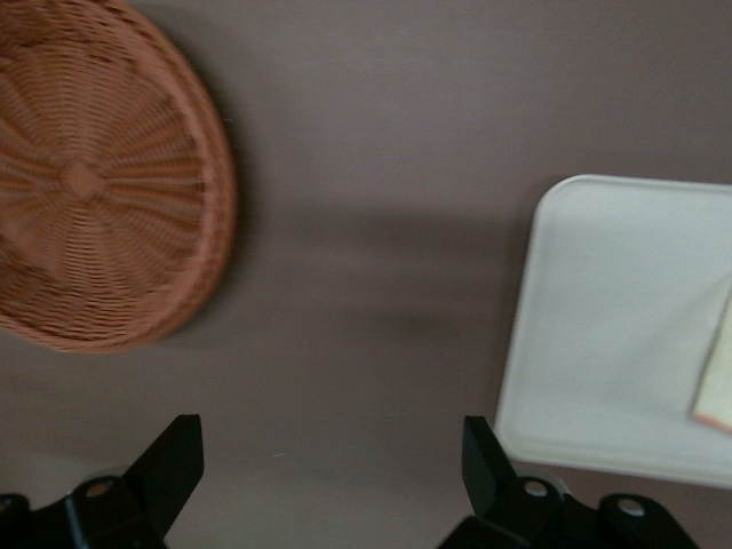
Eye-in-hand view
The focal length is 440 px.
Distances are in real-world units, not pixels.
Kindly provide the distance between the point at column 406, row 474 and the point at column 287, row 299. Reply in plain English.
It comes to 21.7 centimeters.

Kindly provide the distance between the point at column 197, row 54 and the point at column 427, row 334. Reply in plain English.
It comes to 30.2 centimeters.

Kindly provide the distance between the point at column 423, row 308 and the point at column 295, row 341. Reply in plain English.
It comes to 12.5 centimeters.

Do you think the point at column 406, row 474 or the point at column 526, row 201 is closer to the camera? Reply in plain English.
Going with the point at column 526, row 201.

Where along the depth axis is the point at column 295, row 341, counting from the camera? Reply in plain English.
Roughly 42.1 centimeters.

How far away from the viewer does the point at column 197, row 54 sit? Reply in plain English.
Its depth is about 35.2 centimeters.

